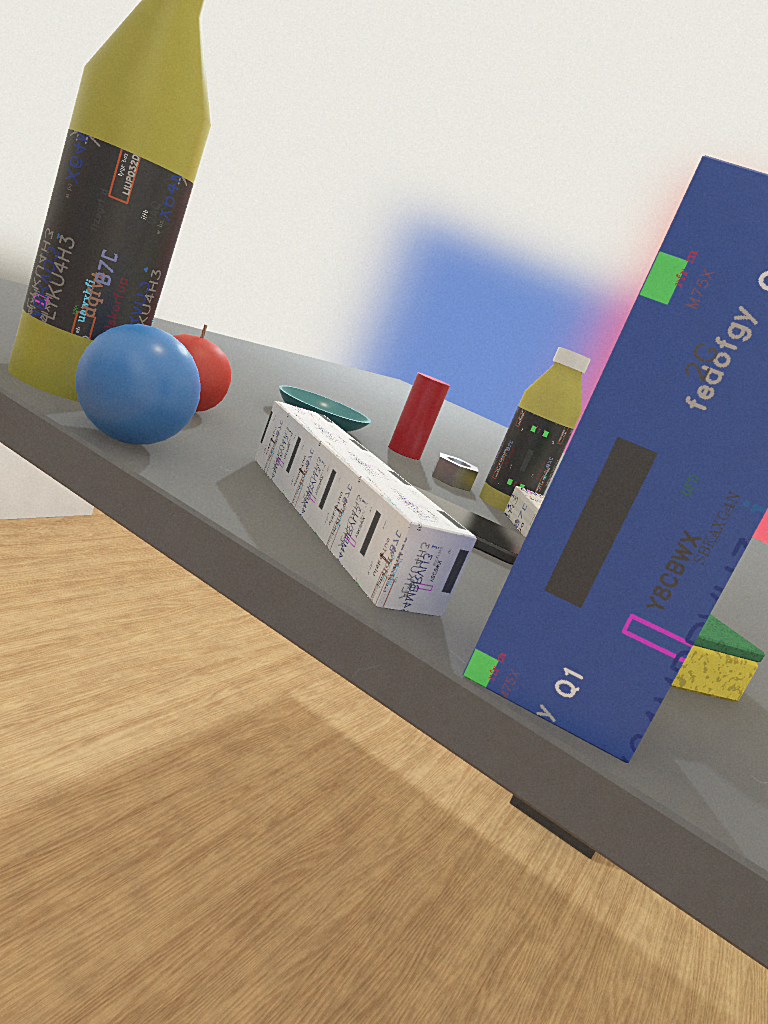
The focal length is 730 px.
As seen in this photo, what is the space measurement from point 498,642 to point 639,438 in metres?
0.094

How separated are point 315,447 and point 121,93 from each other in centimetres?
22.6

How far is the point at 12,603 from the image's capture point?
197.6 cm

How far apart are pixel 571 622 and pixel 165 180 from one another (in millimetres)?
350

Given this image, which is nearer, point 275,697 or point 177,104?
point 177,104

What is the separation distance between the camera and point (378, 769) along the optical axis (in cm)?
190.1

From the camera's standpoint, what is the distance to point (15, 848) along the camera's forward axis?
1271 mm

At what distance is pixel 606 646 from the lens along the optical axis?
0.899ft

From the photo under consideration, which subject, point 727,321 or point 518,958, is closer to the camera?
point 727,321

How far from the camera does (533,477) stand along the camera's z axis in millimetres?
646

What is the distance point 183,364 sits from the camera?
1.305ft

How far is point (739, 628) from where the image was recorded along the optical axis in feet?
1.880

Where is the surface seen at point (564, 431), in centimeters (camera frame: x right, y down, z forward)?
(15.8, -7.0, 63.9)

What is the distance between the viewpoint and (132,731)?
1.674 m

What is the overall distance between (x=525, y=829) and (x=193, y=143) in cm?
185.9

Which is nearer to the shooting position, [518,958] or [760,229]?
[760,229]

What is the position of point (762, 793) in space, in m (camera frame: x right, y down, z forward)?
(0.155, 0.115, 0.299)
